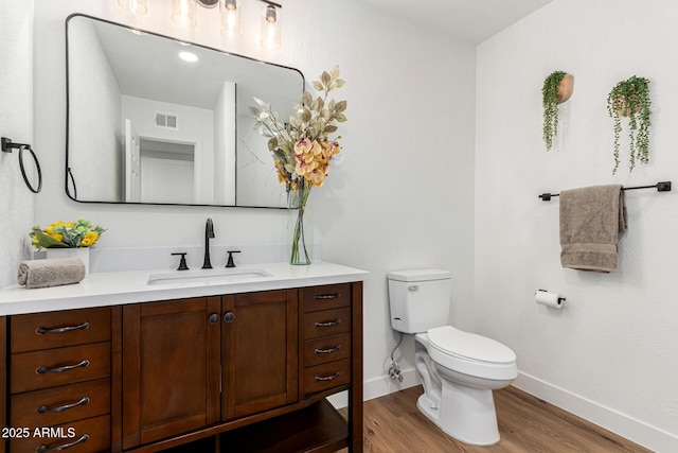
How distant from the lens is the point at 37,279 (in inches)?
40.4

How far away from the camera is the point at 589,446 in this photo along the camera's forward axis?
164 cm

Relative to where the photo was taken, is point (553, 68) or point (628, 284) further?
point (553, 68)

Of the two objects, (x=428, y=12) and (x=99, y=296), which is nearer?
(x=99, y=296)

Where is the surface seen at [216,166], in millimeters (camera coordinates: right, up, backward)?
(-626, 309, -1661)

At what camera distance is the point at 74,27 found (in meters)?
1.39

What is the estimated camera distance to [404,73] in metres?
2.24

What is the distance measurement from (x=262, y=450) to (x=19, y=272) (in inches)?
43.9

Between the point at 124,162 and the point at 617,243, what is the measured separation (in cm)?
244

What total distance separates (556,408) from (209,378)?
205 cm

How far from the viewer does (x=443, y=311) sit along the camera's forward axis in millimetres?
2139

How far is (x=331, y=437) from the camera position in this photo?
1462 mm

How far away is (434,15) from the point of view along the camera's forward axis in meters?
2.19

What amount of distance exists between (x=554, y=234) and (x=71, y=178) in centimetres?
260

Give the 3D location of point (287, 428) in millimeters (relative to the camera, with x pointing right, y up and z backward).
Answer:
(-240, -942, -1520)

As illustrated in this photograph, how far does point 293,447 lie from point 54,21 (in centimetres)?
207

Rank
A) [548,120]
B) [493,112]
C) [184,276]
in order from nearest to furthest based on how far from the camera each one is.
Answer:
[184,276] → [548,120] → [493,112]

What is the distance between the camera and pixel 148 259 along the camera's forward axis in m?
1.50

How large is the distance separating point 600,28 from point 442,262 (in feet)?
5.46

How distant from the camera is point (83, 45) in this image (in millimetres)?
1406

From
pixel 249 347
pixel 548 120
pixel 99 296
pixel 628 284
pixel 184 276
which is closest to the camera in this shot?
pixel 99 296

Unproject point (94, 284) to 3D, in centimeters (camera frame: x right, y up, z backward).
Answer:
(-85, -20, -113)
